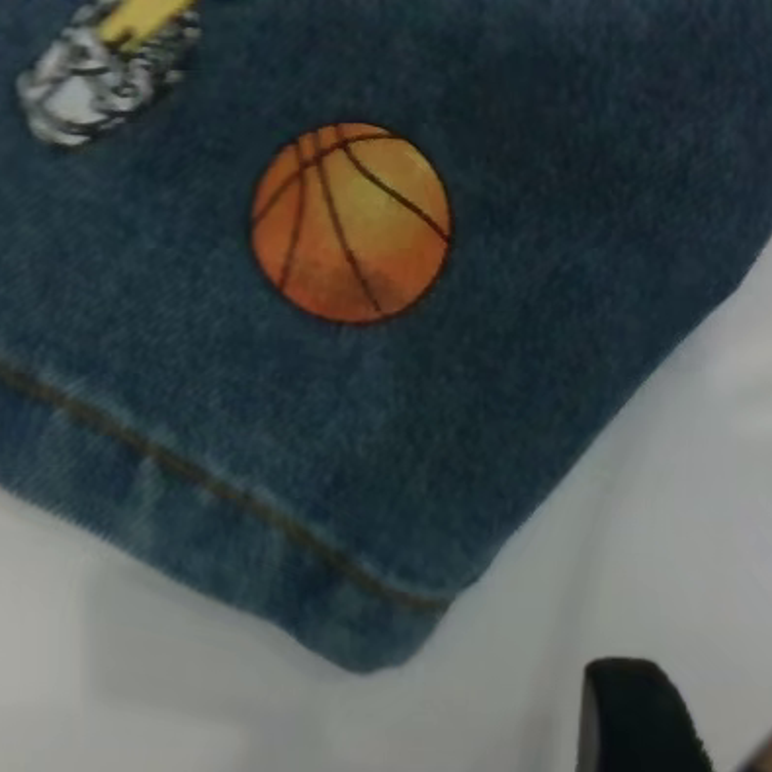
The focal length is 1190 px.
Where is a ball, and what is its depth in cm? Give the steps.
Pixel: (350, 217)
Edge pixels: (251, 223), (450, 223)
Size in pixels = 450 - 251 = 199 px
Actual size ≈ 2.9 cm
Distance = focal length · actual size / size in pixels = 1190 · 2.9 / 199 = 17.3 cm
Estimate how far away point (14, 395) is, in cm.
17.7
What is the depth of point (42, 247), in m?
0.17
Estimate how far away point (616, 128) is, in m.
0.17
